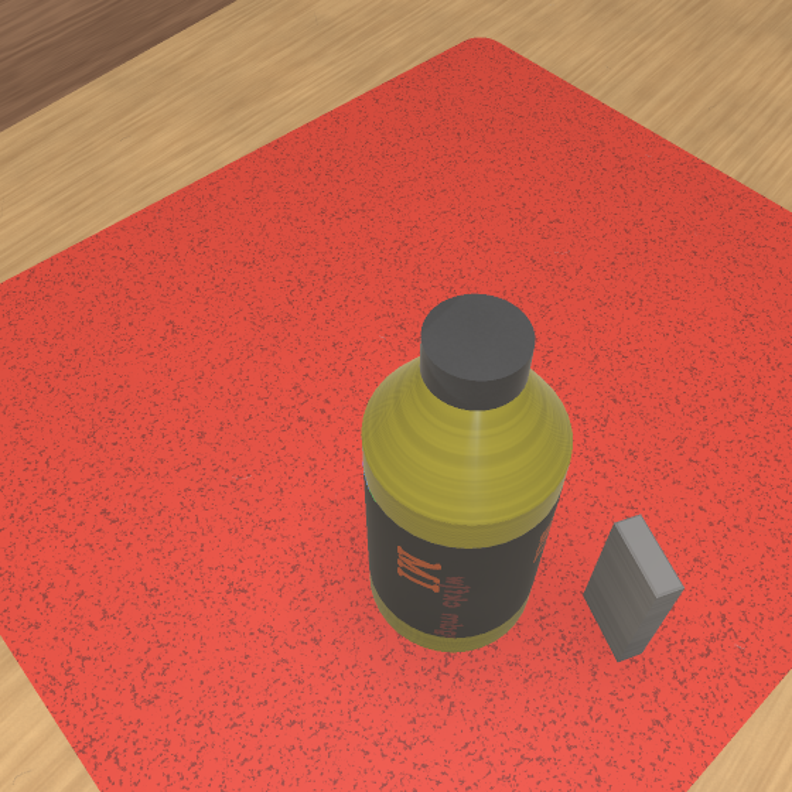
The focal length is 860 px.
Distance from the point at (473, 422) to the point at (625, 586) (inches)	4.1
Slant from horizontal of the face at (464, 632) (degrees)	90
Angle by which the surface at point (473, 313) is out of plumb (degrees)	90
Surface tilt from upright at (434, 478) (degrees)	33
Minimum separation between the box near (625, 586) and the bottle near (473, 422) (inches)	0.8
